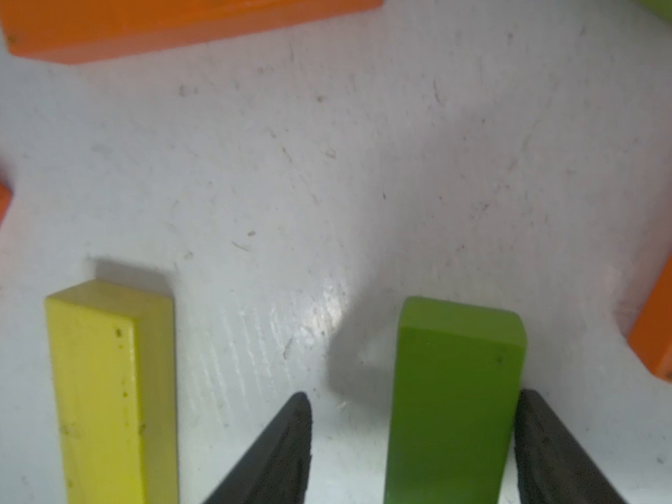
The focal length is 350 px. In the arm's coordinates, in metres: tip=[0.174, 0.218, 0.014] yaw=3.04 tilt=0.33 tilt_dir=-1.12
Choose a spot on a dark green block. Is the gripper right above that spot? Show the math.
Dark green block: at (457, 400)
Going straight down, the gripper lands at: (403, 409)
Gap right in the picture ≈ 0.014 m
Gap up in the picture ≈ 0.010 m
Picture right, in the arm's axes = (cos(yaw), sin(yaw)) = (cos(3.04), sin(3.04)) = (-0.995, 0.101)
Picture up, in the arm's axes = (-sin(yaw), cos(yaw)) = (-0.101, -0.995)
Move = gap right · picture right + gap up · picture up = 0.014 · (-0.995, 0.101) + 0.010 · (-0.101, -0.995) = (-0.015, -0.009) m
Target = tip + move = (0.174, 0.218) + (-0.015, -0.009) = (0.159, 0.209) m
Distance to move = √((-0.015)² + (-0.009)²) = 0.017 m
Lined up (within 0.02 m)? 0.017 < 0.02, so yes
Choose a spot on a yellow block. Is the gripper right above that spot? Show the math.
Yellow block: at (109, 400)
Going straight down, the gripper lands at: (403, 409)
Gap right in the picture ≈ -0.083 m
Gap up in the picture ≈ -0.002 m
Picture right, in the arm's axes = (cos(yaw), sin(yaw)) = (cos(3.04), sin(3.04)) = (-0.995, 0.101)
Picture up, in the arm's axes = (-sin(yaw), cos(yaw)) = (-0.101, -0.995)
Move = gap right · picture right + gap up · picture up = -0.083 · (-0.995, 0.101) + (-0.002) · (-0.101, -0.995) = (0.083, -0.006) m
Target = tip + move = (0.174, 0.218) + (0.083, -0.006) = (0.257, 0.212) m
Distance to move = √(0.083² + (-0.006)²) = 0.083 m
Lined up (within 0.02 m)? 0.083 ≥ 0.02, so no
